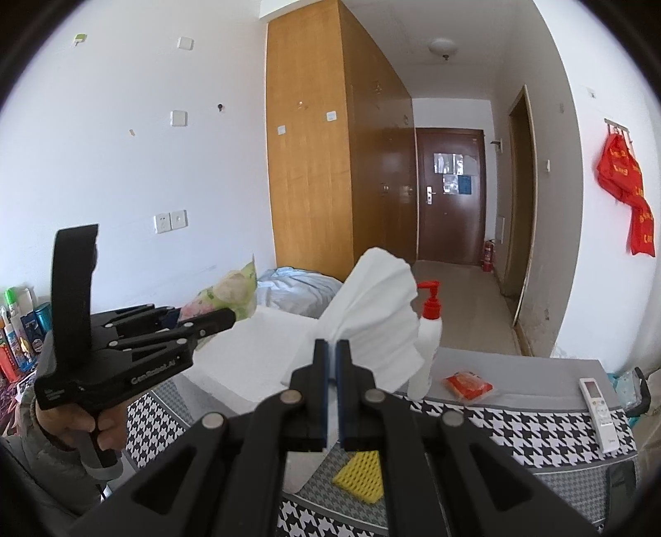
Q: So how far away from us is pixel (x=270, y=232) in this picture in inches?
A: 66.0 inches
Q: What is the depth value of pixel (x=191, y=188) in inches?
A: 42.2 inches
Q: Tell me whether pixel (x=173, y=268) is closer to the camera than pixel (x=331, y=180).
A: yes
Q: Measure the straight-line distance from pixel (x=381, y=310) to pixel (x=331, y=180). (Unit: inches)
A: 54.0 inches
Q: how far away is pixel (x=462, y=248) from the camera in this shot
(Unit: inches)
A: 133.7 inches
Q: Which is nearer in depth, pixel (x=259, y=380) or pixel (x=381, y=310)?
A: pixel (x=381, y=310)
Q: Kindly provide the distance between pixel (x=173, y=268) and pixel (x=462, y=248). (Unit: inches)
A: 142.5 inches
